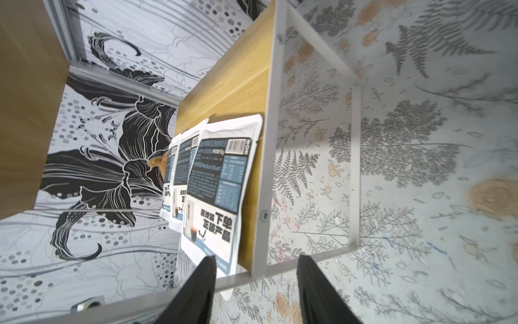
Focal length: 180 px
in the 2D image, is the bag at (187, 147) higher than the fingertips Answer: Yes.
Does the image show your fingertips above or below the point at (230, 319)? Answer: In the image, the fingertips are above the point at (230, 319).
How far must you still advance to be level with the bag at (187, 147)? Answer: 153 millimetres ahead.
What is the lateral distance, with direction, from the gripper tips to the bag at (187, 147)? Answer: Roughly 90 millimetres left for the bag at (187, 147).
